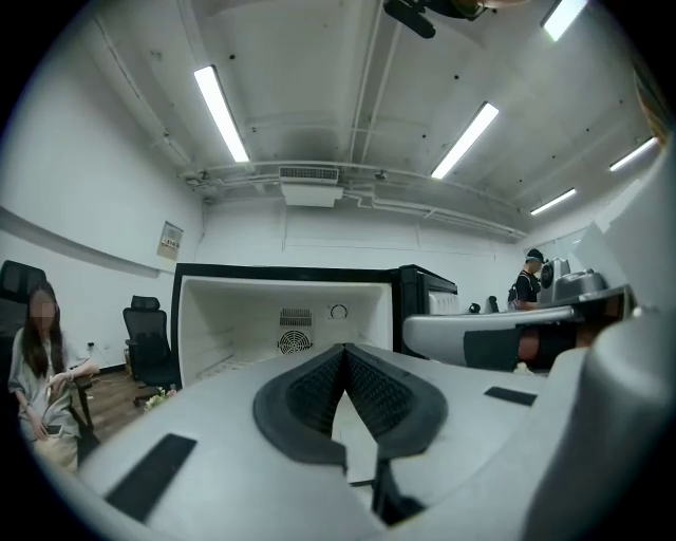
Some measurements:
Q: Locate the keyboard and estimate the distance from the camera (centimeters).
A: not in view
